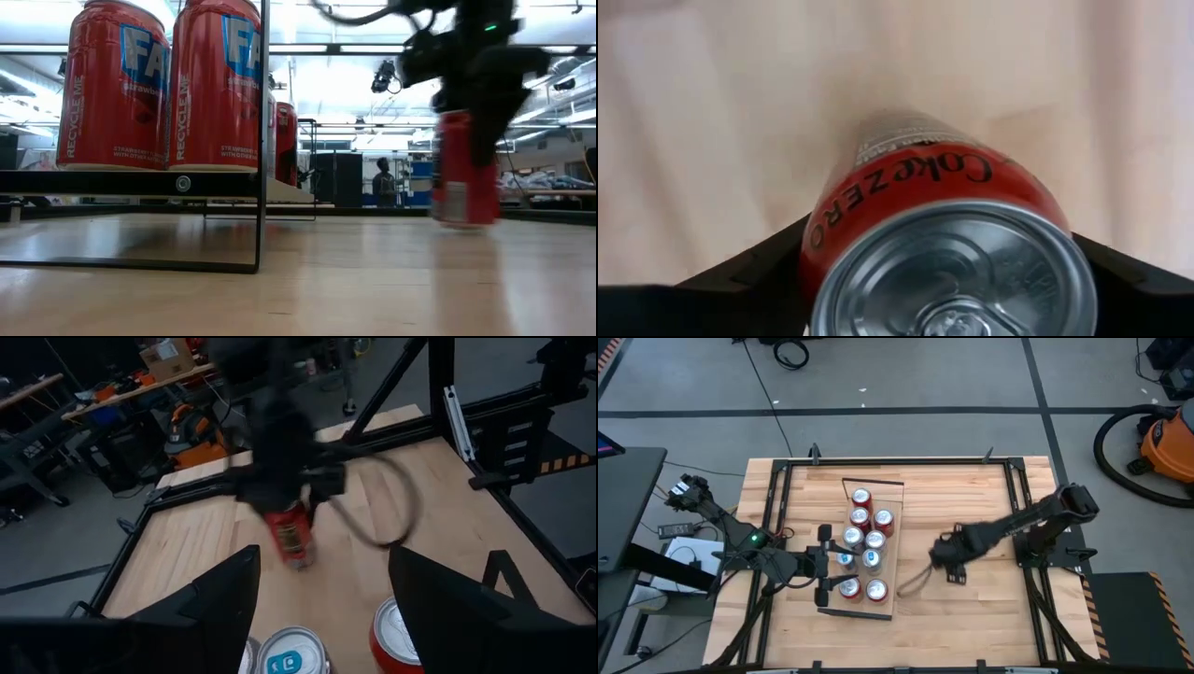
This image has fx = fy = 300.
Right now, the red Coke Zero can at (943, 244) is 1.8 in from the gripper tips.
